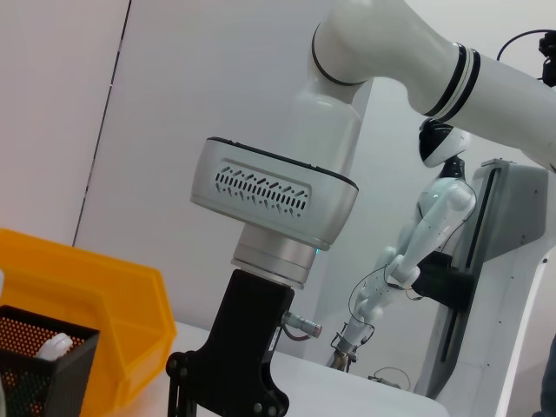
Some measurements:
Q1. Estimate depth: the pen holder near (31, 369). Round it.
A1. 0.3 metres.

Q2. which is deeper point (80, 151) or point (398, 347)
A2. Point (398, 347).

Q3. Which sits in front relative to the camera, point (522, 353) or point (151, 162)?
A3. Point (151, 162).

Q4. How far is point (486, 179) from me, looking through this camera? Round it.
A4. 2.0 metres.

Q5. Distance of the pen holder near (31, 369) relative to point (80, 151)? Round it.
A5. 0.6 metres.

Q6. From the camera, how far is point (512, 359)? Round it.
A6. 1.8 metres.

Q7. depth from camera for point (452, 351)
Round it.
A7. 1.9 metres.

